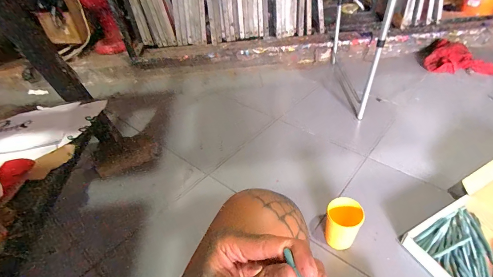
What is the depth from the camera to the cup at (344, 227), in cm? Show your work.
Edge pixels: (343, 197), (343, 250)
Actual size across the line of sight ≈ 13.7 cm
Apparent size = 250 − 197 = 53 px
Focal length ≈ 270 px
Distance = focal length × actual size / apparent size = 270 × 13.7 / 53 = 69.8 cm
